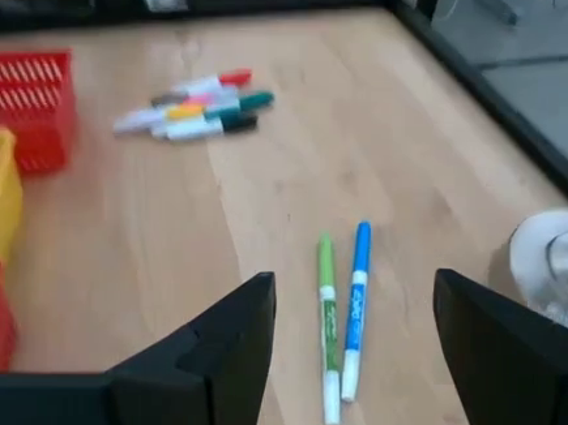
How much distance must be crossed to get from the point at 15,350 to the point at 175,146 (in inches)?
7.79

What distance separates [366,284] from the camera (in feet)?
0.945

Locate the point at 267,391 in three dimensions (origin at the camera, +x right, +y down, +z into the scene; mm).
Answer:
(-10, 105, 247)

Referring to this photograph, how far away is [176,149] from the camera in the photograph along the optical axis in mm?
382

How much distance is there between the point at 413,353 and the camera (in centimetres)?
26.3

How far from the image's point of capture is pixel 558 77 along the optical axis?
81.06 inches

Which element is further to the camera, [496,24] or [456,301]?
[496,24]

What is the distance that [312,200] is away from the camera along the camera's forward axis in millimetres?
346

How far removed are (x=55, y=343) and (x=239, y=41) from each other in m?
0.385

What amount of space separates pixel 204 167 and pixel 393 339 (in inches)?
8.22

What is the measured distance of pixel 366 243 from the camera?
0.308 metres

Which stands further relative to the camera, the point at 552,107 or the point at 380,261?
the point at 552,107

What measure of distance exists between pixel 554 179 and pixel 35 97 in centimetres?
47.8

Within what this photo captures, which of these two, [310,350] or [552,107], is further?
[552,107]

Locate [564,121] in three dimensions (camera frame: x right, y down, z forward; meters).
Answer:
(1.273, -0.412, 1.819)

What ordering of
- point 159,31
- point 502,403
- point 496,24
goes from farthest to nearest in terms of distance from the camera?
point 496,24, point 159,31, point 502,403

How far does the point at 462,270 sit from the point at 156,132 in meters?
0.285

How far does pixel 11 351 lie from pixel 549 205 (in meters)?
0.411

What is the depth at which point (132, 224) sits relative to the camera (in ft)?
1.066

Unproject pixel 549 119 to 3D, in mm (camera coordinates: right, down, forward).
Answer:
(1204, -424, 1829)

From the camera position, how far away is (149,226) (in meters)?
0.324

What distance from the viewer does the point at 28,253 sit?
0.306m

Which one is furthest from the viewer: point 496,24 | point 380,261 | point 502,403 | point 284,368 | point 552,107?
point 496,24
